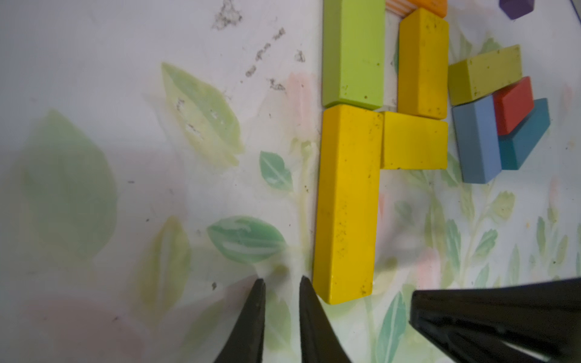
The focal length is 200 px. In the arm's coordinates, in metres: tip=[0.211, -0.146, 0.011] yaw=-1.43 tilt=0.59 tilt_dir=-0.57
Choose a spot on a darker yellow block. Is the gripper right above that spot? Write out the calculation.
Darker yellow block: at (423, 63)
Spot straight below the gripper: (279, 284)
Offset right in the picture ≈ 0.090 m
Offset up in the picture ≈ 0.113 m
Picture right, in the arm's axes = (cos(yaw), sin(yaw)) = (cos(-1.43), sin(-1.43)) = (0.140, -0.990)
Picture up, in the arm's axes = (-sin(yaw), cos(yaw)) = (0.990, 0.140)
Move = offset right × picture right + offset up × picture up = 0.090 × (0.140, -0.990) + 0.113 × (0.990, 0.140) = (0.124, -0.073) m
New position = tip + move = (0.211, -0.146) + (0.124, -0.073) = (0.335, -0.219) m
Length of the move = √(0.124² + (-0.073)²) = 0.144 m
Lined up (within 0.02 m)? 0.144 ≥ 0.02, so no
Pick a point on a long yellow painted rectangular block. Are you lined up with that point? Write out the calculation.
Long yellow painted rectangular block: at (346, 204)
Spot straight below the gripper: (279, 284)
Offset right in the picture ≈ 0.030 m
Offset up in the picture ≈ 0.037 m
Picture right, in the arm's axes = (cos(yaw), sin(yaw)) = (cos(-1.43), sin(-1.43)) = (0.140, -0.990)
Picture up, in the arm's axes = (-sin(yaw), cos(yaw)) = (0.990, 0.140)
Move = offset right × picture right + offset up × picture up = 0.030 × (0.140, -0.990) + 0.037 × (0.990, 0.140) = (0.041, -0.025) m
New position = tip + move = (0.211, -0.146) + (0.041, -0.025) = (0.252, -0.171) m
Length of the move = √(0.041² + (-0.025)²) = 0.048 m
Lined up (within 0.02 m)? 0.048 ≥ 0.02, so no
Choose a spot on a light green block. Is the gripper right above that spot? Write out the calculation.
Light green block: at (353, 53)
Spot straight below the gripper: (279, 284)
Offset right in the picture ≈ 0.034 m
Offset up in the picture ≈ 0.106 m
Picture right, in the arm's axes = (cos(yaw), sin(yaw)) = (cos(-1.43), sin(-1.43)) = (0.140, -0.990)
Picture up, in the arm's axes = (-sin(yaw), cos(yaw)) = (0.990, 0.140)
Move = offset right × picture right + offset up × picture up = 0.034 × (0.140, -0.990) + 0.106 × (0.990, 0.140) = (0.110, -0.019) m
New position = tip + move = (0.211, -0.146) + (0.110, -0.019) = (0.321, -0.165) m
Length of the move = √(0.110² + (-0.019)²) = 0.112 m
Lined up (within 0.02 m)? 0.112 ≥ 0.02, so no
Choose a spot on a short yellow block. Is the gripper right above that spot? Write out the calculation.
Short yellow block: at (415, 142)
Spot straight below the gripper: (279, 284)
Offset right in the picture ≈ 0.082 m
Offset up in the picture ≈ 0.068 m
Picture right, in the arm's axes = (cos(yaw), sin(yaw)) = (cos(-1.43), sin(-1.43)) = (0.140, -0.990)
Picture up, in the arm's axes = (-sin(yaw), cos(yaw)) = (0.990, 0.140)
Move = offset right × picture right + offset up × picture up = 0.082 × (0.140, -0.990) + 0.068 × (0.990, 0.140) = (0.079, -0.072) m
New position = tip + move = (0.211, -0.146) + (0.079, -0.072) = (0.290, -0.218) m
Length of the move = √(0.079² + (-0.072)²) = 0.107 m
Lined up (within 0.02 m)? 0.107 ≥ 0.02, so no
